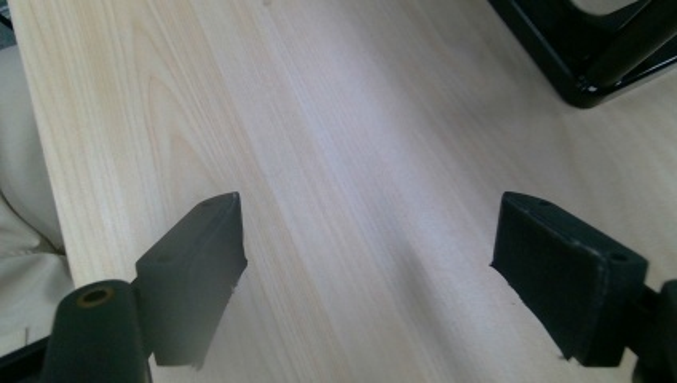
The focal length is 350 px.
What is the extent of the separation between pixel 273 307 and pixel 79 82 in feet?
0.577

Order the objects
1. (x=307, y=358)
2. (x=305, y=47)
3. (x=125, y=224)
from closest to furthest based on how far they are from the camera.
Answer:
(x=307, y=358)
(x=125, y=224)
(x=305, y=47)

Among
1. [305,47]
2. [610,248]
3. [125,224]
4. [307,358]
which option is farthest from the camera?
[305,47]

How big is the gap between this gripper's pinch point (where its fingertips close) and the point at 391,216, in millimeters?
61

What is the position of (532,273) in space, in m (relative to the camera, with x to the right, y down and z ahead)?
(0.047, 0.020, 0.083)

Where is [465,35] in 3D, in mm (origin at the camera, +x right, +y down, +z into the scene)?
(72, -88, 195)

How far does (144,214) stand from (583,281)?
18.6 cm

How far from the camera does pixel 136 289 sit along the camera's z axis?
0.067 metres

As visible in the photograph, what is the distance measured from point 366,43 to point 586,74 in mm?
113

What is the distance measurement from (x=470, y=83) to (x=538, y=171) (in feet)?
0.190

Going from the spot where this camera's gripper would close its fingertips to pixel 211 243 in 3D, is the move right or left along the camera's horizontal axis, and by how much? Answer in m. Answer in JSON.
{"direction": "left", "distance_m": 0.037}

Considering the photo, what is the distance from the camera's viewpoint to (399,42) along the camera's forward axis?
196 mm

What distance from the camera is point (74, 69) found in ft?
0.676

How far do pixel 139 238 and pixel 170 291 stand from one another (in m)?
0.129

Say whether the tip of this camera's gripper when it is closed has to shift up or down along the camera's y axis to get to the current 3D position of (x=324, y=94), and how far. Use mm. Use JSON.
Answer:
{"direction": "up", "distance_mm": 59}

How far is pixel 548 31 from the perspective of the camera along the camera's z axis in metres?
0.178

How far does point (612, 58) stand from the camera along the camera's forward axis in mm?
155

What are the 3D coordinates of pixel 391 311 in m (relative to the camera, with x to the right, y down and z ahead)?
(0.025, 0.056, 0.160)

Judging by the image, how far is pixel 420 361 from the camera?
153mm

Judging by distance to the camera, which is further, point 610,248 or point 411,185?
point 411,185

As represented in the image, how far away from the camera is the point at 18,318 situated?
25.0cm

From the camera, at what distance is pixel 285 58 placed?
0.199m

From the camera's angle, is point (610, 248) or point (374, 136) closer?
point (610, 248)

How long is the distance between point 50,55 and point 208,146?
0.122 m

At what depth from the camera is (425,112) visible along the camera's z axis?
184 millimetres

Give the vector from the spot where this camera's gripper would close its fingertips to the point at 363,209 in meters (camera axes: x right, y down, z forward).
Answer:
(0.004, 0.003, 0.060)

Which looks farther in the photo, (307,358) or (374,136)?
(374,136)
